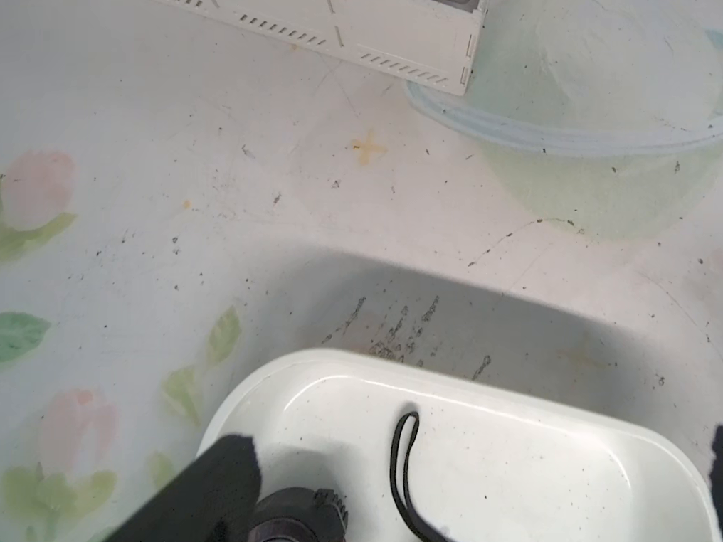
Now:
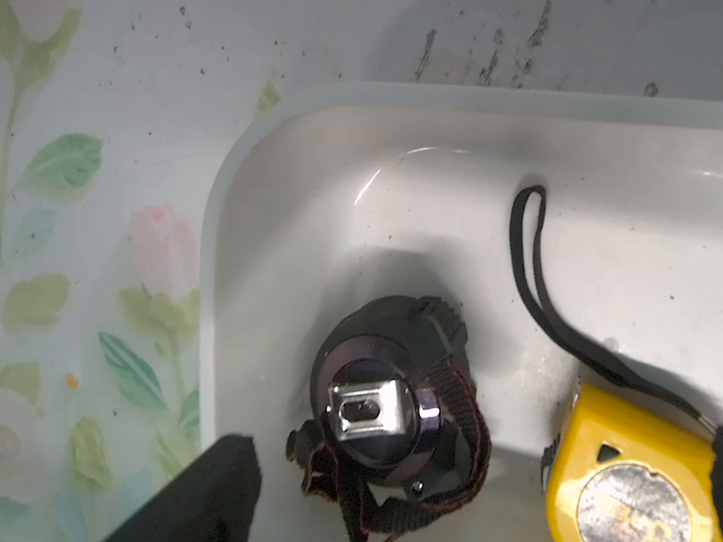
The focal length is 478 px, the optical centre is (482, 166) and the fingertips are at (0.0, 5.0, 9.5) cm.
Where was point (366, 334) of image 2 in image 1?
[282, 518]
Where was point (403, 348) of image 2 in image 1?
[311, 531]
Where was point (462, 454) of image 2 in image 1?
out of view
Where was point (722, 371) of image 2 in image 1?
out of view
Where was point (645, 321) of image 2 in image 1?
[467, 514]
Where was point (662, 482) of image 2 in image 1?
out of view
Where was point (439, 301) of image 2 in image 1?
[332, 493]
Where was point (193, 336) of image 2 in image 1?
[81, 519]
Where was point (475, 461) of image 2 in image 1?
out of view
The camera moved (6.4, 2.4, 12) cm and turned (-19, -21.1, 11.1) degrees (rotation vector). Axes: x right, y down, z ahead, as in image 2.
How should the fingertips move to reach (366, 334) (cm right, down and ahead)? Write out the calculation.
In image 1: (282, 518)
Lens distortion: small
Corrected for the turn = (282, 518) rotated by (19, 21.1, -11.1) degrees = (527, 313)
Disparity in x = 527 - 366 = 161 px
Pixels from centre = 527 - 482 = 45 px
Depth = (focal length * move right - pixels from centre * move ahead) / disparity = (478 * 6.4 - 45 * 12) / 161 = (3059.2 - 540) / 161 = 2519.2 / 161 = 15.6 cm
Right of the camera ~ -3.8 cm
Down from the camera ~ 5.1 cm
Offset = (right, down, depth) - fingertips = (-3.8, 5.1, 15.6) - (0.0, 5.0, 9.5) = (-3.8, 0.1, 6.1) cm
Between the fingers? no
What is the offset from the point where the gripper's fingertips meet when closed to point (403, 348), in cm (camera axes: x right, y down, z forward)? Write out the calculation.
In image 1: (311, 531)
Lens distortion: small
Corrected for the turn = (311, 531) rotated by (19, 21.1, -11.1) degrees = (551, 322)
Disparity in x = 551 - 403 = 148 px
Pixels from centre = 551 - 482 = 69 px
Depth = (focal length * move right - pixels from centre * move ahead) / disparity = (478 * 6.4 - 69 * 12) / 148 = (3059.2 - 828) / 148 = 2231.2 / 148 = 15.1 cm
Right of the camera ~ -2.5 cm
Down from the camera ~ 5.3 cm
Offset = (right, down, depth) - fingertips = (-2.5, 5.3, 15.1) - (0.0, 5.0, 9.5) = (-2.5, 0.3, 5.6) cm
Between the fingers? no
